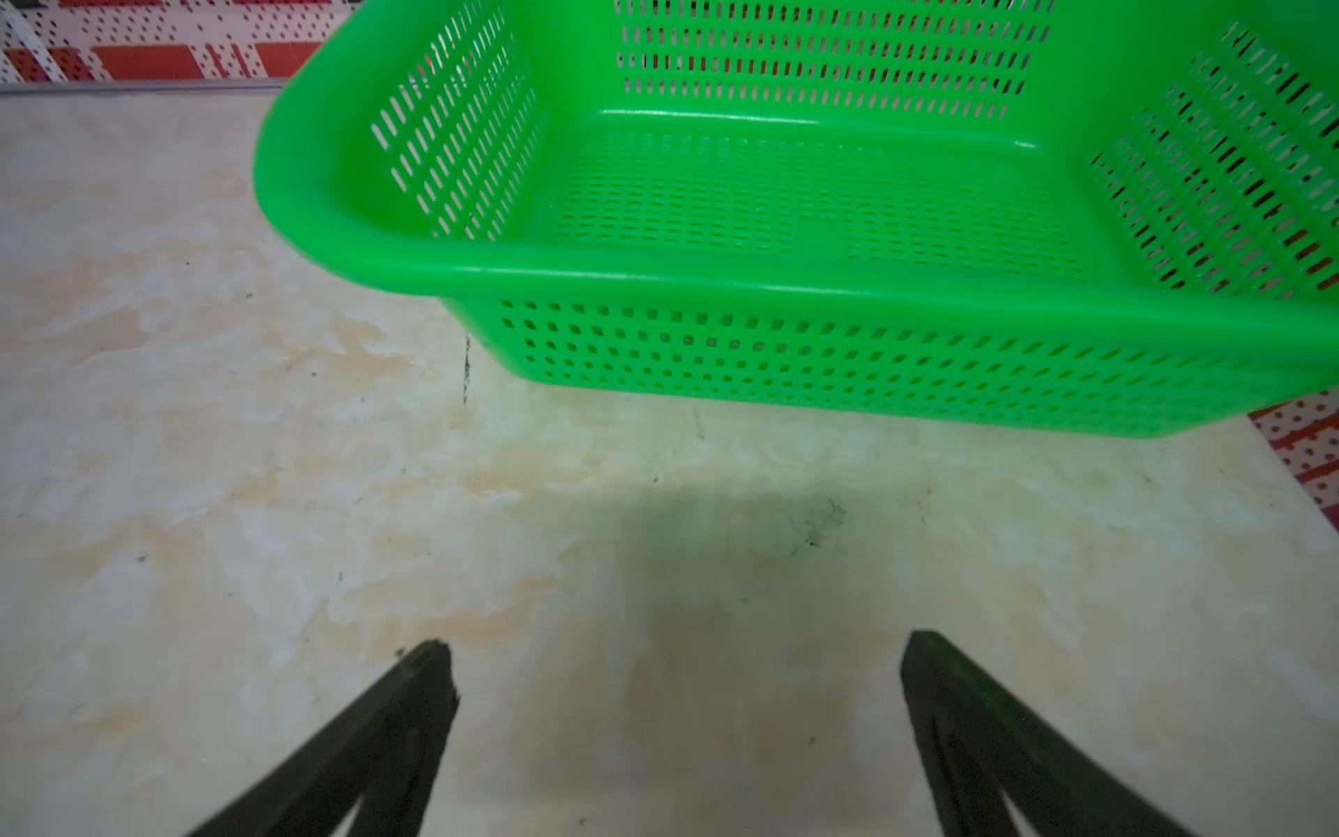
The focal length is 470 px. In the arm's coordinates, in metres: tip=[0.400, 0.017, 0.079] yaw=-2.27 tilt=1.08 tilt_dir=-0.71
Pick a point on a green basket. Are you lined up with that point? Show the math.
Green basket: at (724, 276)
Where the gripper would land, going straight down: (668, 706)
Gap right in the picture ≈ 0.012 m
Gap up in the picture ≈ 0.069 m
Picture right, in the arm's axes = (cos(yaw), sin(yaw)) = (cos(-2.27), sin(-2.27)) = (-0.644, -0.765)
Picture up, in the arm's axes = (-sin(yaw), cos(yaw)) = (0.765, -0.644)
Move = gap right × picture right + gap up × picture up = 0.012 × (-0.644, -0.765) + 0.069 × (0.765, -0.644) = (0.045, -0.054) m
Target = tip + move = (0.400, 0.017) + (0.045, -0.054) = (0.445, -0.037) m
Length of the move = √(0.045² + (-0.054)²) = 0.070 m
Lined up (within 0.02 m)? 0.070 ≥ 0.02, so no
